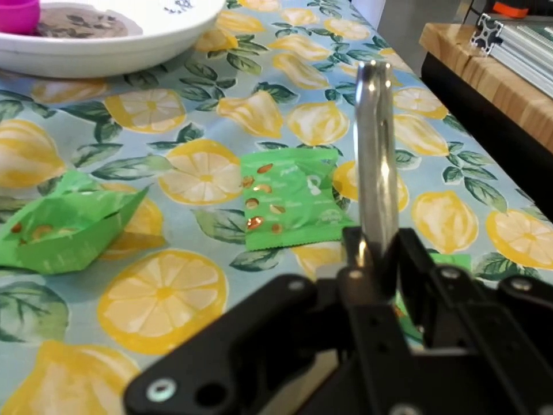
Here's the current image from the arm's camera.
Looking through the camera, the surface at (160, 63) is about 18 inches away.
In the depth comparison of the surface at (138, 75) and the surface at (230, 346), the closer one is the surface at (230, 346).
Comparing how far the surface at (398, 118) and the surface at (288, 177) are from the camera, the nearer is the surface at (288, 177).
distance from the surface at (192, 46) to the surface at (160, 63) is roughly 4 inches
